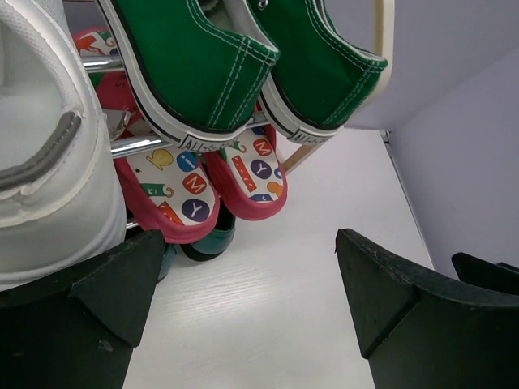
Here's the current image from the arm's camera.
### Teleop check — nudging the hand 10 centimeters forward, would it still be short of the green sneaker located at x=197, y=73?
No

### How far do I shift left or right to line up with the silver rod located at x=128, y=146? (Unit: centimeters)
6.8 centimeters to the left, more or less.

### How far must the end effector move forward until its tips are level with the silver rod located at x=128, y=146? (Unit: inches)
About 2.0 inches.

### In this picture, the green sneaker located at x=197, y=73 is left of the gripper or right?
Looks like left.

